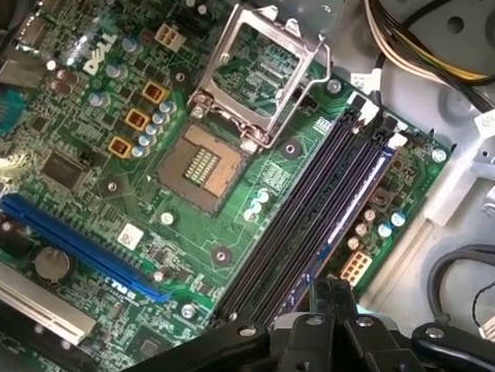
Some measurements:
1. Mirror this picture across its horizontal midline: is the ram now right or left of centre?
right
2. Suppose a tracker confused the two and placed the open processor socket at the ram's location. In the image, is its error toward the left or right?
right
